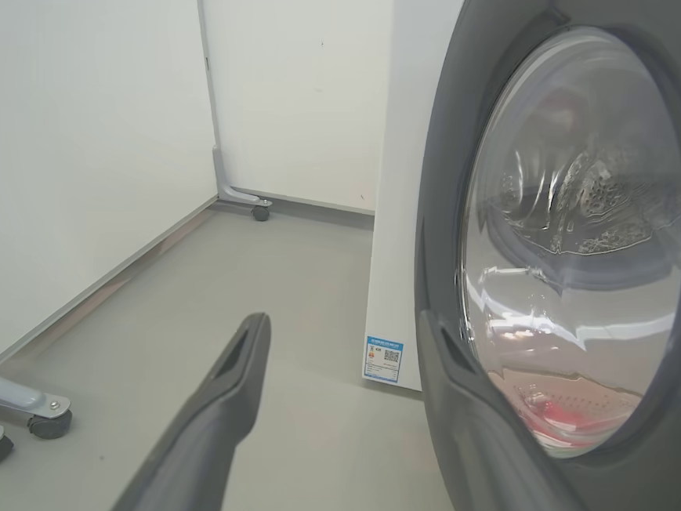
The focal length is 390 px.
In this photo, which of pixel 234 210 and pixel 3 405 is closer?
pixel 3 405

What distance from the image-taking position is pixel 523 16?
0.320 m

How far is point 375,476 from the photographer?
54.3 centimetres

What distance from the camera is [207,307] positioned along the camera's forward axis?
81.8 centimetres

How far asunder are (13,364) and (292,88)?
2.684ft

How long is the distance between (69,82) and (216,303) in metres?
0.497

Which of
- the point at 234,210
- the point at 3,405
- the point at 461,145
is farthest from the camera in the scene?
the point at 234,210

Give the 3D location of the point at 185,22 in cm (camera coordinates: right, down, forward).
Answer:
(-35.2, -53.0, 85.1)

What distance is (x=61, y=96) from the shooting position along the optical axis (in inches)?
25.85

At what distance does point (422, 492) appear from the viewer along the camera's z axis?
1.729ft

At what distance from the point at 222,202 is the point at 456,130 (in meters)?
0.920

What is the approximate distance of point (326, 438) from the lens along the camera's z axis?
1.943 feet

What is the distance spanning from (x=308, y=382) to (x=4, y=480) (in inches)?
18.07

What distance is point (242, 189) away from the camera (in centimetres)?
114.7

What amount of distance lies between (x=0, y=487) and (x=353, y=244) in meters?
0.817

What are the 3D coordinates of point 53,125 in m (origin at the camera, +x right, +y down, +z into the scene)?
(-0.507, -0.231, 0.658)

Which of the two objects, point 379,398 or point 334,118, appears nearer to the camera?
point 379,398

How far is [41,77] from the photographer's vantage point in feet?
2.031

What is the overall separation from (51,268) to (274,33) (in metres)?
0.691

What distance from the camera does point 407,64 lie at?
0.382 metres

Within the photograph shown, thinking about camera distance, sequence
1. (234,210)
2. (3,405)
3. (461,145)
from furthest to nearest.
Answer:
(234,210) → (3,405) → (461,145)

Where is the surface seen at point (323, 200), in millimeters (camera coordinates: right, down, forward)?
(-48, -156, 1084)

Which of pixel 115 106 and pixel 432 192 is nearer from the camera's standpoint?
pixel 432 192
